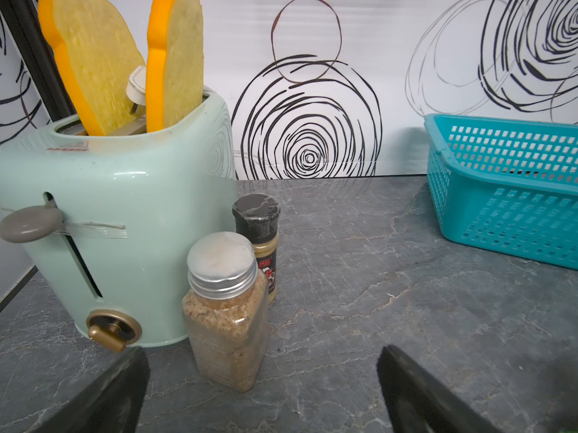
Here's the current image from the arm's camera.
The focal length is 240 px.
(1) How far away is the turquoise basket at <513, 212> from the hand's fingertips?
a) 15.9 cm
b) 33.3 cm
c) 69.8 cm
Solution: b
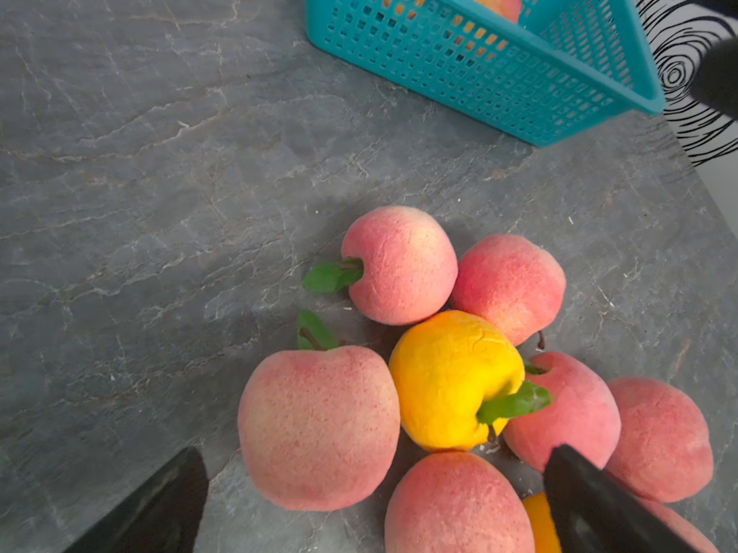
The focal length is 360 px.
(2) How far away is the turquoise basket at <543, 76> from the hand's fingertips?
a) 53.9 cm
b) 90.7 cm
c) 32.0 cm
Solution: c
